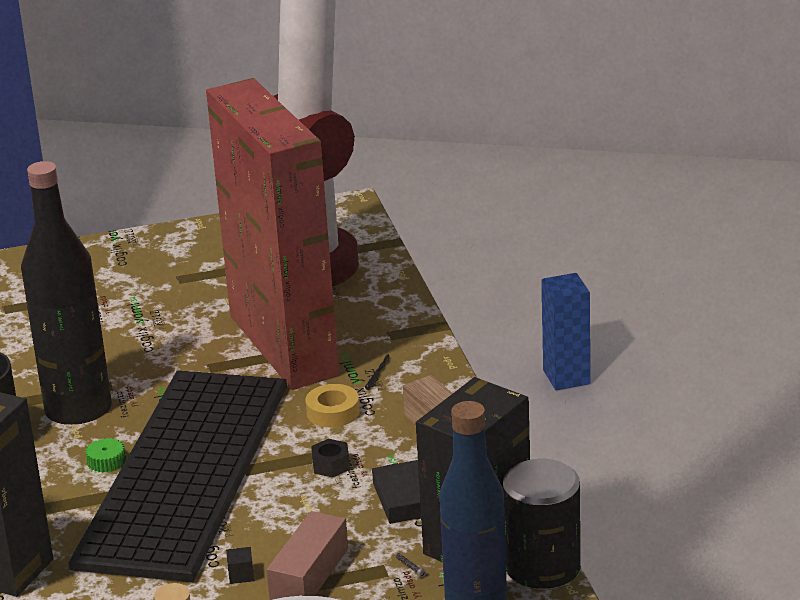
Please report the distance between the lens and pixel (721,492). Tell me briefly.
12.0 feet or so.
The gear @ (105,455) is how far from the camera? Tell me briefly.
The camera is 7.5 feet from the gear @ (105,455).
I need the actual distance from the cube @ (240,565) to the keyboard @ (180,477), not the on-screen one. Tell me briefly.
Around 0.6 feet.
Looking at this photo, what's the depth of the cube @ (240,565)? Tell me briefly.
The depth is 6.9 feet.
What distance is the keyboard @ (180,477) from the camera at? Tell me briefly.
Maybe 7.4 feet.
